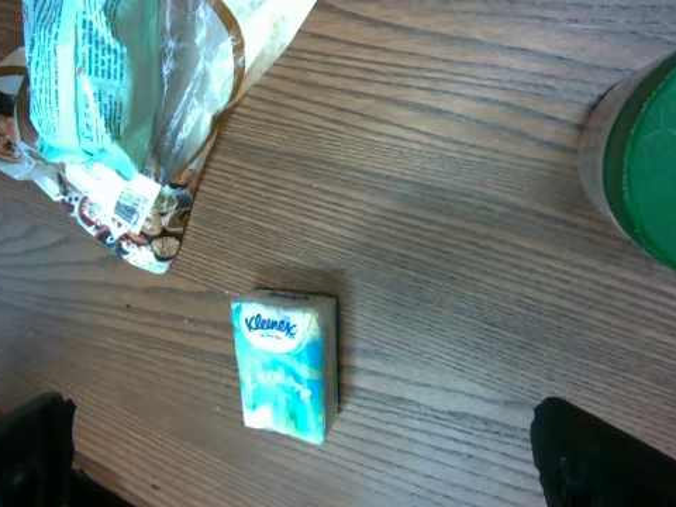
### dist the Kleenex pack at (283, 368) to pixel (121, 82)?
About 6.1 inches

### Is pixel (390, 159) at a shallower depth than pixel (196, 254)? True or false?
True

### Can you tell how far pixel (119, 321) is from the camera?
About 12.1 inches

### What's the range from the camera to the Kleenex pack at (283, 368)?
About 9.2 inches

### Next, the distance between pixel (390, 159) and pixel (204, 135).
About 3.7 inches

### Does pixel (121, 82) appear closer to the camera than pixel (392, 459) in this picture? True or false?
True

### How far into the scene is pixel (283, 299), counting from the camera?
About 9.4 inches

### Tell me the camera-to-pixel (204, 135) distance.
About 9.1 inches

